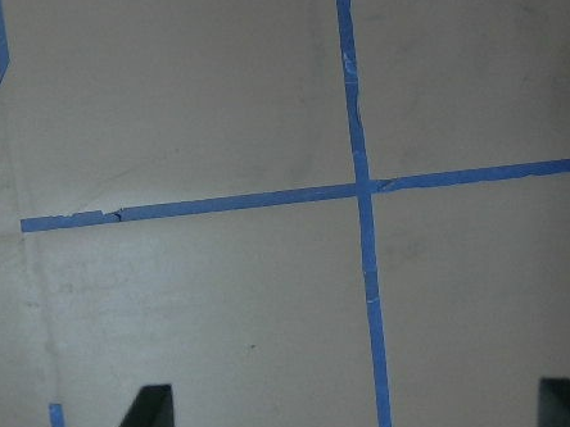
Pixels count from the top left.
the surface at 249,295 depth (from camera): 44.8 cm.
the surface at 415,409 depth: 46.1 cm.
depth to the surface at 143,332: 45.4 cm.
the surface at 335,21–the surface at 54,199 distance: 23.9 cm.
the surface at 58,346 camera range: 45.7 cm.
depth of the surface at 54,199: 43.8 cm.
